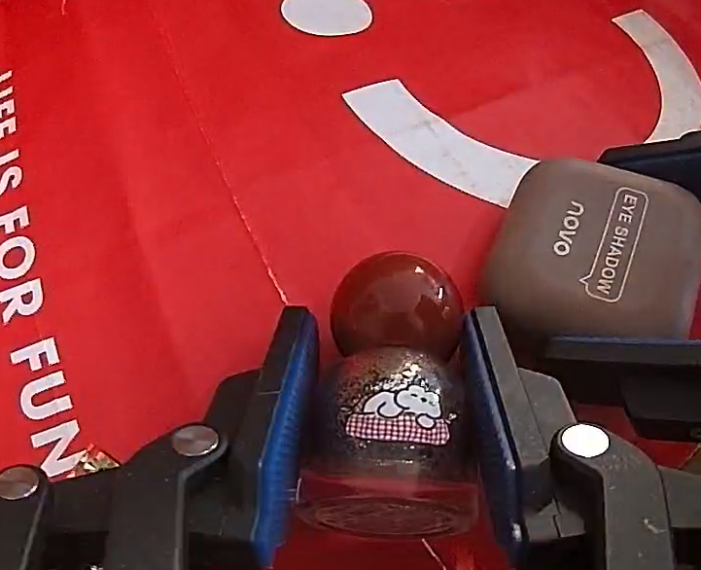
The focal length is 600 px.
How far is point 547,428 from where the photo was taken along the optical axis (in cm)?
8.4

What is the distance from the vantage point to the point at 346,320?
11.4cm

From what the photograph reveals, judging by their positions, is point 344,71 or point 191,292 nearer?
point 191,292

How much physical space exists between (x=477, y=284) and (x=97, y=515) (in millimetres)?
98

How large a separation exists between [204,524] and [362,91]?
132 millimetres

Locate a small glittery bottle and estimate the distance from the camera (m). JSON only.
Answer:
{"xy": [391, 442], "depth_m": 0.090}

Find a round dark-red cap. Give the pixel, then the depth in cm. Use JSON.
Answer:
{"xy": [396, 302], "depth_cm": 11.2}

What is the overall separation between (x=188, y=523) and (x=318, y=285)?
0.076 m

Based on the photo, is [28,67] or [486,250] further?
[28,67]

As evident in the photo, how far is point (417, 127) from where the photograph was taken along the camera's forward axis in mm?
162

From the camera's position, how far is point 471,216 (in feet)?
0.488

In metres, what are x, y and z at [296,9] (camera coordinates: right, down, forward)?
(-0.020, -0.093, 0.188)

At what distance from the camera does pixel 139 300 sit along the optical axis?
13.5 cm

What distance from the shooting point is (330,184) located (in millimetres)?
152

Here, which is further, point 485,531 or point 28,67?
point 28,67

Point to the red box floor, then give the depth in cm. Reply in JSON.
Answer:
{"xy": [157, 137], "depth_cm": 15.8}

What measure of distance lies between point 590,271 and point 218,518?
0.293ft

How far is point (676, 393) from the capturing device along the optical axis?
9.7 cm

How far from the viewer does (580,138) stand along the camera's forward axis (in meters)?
0.166

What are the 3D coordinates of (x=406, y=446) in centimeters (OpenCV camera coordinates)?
(0.8, 2.5, 9.0)
